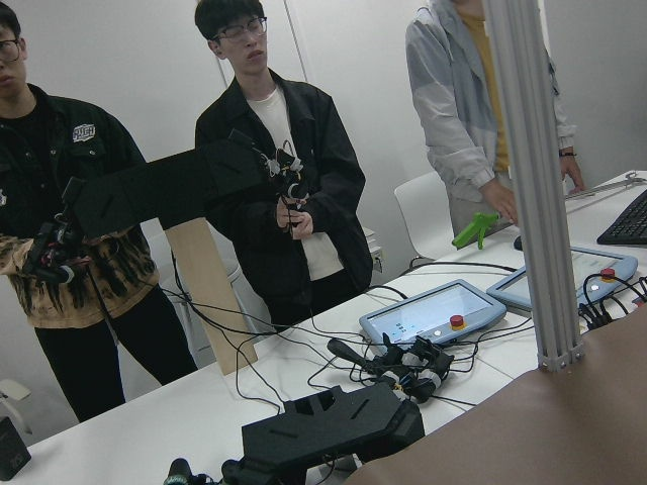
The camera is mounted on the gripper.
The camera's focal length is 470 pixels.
Q: Please identify which of the spot at pixel [608, 257] and the spot at pixel [398, 175] is nearest the camera.
A: the spot at pixel [608, 257]
B: the spot at pixel [398, 175]
A: A
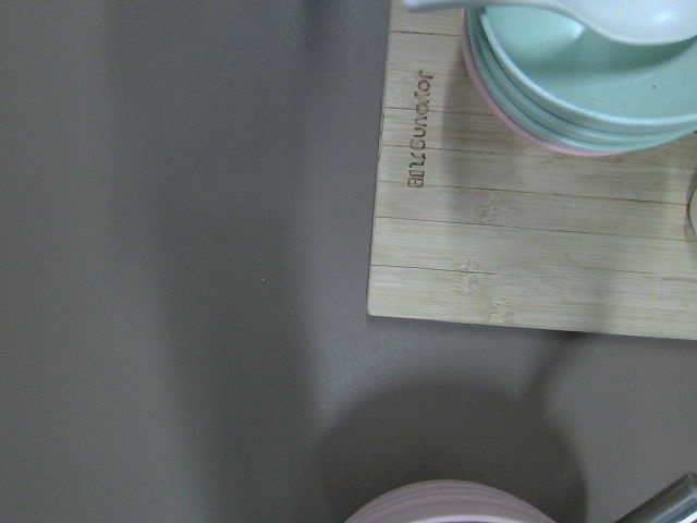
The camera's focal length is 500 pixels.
Q: Please identify which of the spot at pixel [389, 489] and the spot at pixel [589, 29] is nearest the camera.
A: the spot at pixel [589, 29]
B: the spot at pixel [389, 489]
A: A
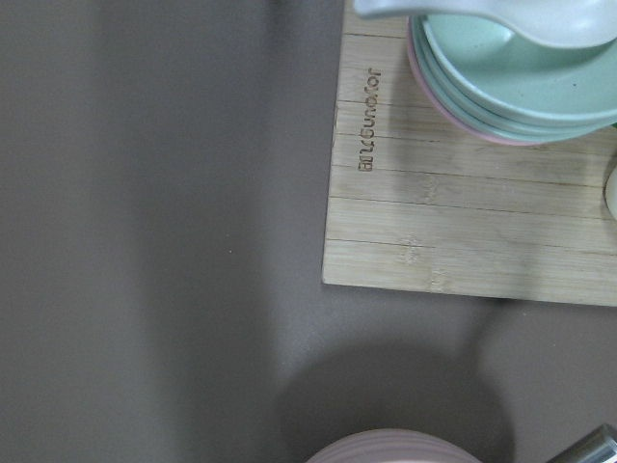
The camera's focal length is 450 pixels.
Q: Please identify which of the spot at pixel [598, 42] and the spot at pixel [82, 228] is nearest the camera.
A: the spot at pixel [598, 42]
B: the spot at pixel [82, 228]
A: A
